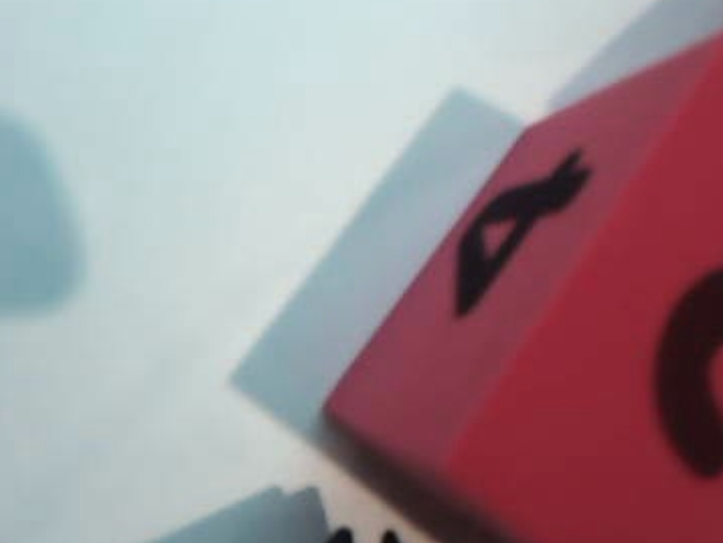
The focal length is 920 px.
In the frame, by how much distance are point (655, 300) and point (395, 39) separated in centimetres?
6.4

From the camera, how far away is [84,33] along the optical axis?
12.1 cm

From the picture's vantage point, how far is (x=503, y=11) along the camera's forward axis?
0.134 m

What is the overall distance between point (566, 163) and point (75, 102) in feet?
0.206

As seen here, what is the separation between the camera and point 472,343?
0.089 m

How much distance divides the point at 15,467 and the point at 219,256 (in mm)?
34

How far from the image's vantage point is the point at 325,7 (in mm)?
128

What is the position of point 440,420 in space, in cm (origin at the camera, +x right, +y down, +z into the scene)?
(0.7, 1.3, 8.4)

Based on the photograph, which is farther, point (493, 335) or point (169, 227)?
point (169, 227)

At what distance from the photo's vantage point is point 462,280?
0.352 feet

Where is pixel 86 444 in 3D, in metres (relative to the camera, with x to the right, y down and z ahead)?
(-0.034, 0.021, 0.119)

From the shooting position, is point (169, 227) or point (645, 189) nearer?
point (645, 189)

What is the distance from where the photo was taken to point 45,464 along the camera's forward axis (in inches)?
4.66

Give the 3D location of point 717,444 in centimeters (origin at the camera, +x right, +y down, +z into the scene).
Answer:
(3.3, 1.6, 8.3)

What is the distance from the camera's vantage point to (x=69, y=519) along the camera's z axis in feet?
0.390

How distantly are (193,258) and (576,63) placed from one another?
0.210 feet

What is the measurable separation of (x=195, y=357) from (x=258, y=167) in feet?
0.086

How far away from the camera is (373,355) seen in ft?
0.393

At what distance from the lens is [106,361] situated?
120 mm

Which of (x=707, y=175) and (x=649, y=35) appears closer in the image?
(x=707, y=175)
